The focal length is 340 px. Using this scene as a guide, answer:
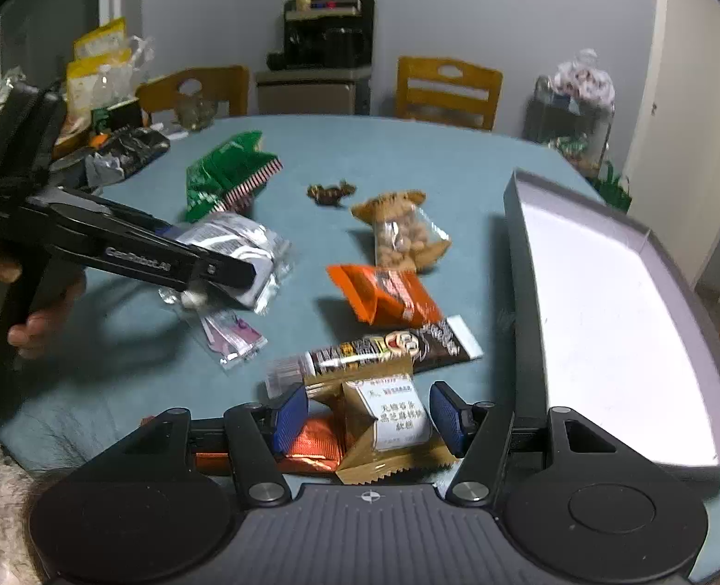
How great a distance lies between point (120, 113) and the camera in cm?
55.1

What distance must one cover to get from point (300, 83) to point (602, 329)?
1.29 metres

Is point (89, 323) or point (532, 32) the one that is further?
point (532, 32)

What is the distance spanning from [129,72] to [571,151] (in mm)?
1579

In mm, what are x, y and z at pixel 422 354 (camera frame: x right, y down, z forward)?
(36, 35, 192)

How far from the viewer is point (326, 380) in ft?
0.47

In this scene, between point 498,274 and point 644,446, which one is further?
point 498,274

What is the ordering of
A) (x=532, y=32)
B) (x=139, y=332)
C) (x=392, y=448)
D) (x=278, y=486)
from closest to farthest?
(x=278, y=486)
(x=392, y=448)
(x=139, y=332)
(x=532, y=32)

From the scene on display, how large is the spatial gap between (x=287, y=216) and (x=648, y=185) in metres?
2.03

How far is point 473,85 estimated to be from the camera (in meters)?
1.14

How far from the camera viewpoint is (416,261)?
264 millimetres

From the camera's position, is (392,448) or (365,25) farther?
(365,25)

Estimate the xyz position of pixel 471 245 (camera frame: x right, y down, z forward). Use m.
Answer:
(0.104, -0.045, 0.310)

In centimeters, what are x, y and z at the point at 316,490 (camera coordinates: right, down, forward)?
(-0.8, 3.7, 5.7)

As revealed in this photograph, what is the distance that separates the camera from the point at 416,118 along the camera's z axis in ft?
4.39

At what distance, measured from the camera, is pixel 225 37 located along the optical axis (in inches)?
50.41

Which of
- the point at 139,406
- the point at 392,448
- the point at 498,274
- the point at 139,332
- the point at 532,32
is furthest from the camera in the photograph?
the point at 532,32

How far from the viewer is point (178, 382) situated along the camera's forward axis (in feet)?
0.62

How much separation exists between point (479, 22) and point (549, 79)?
15.63 inches

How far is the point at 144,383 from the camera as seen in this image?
7.30 inches

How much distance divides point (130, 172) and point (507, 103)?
4.836 ft

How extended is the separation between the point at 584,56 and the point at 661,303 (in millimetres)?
1279

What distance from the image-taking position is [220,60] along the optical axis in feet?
4.46
